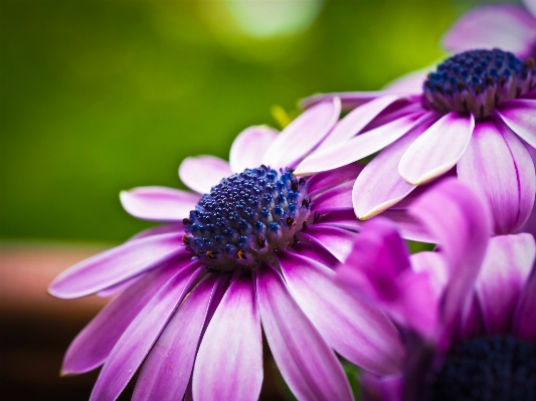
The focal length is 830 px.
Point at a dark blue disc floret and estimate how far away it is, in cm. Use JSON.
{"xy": [247, 218], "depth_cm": 9.9}
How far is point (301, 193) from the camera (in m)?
0.10
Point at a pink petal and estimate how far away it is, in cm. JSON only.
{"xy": [117, 265], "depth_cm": 10.0}
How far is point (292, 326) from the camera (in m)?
0.08
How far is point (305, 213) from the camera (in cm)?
9.7
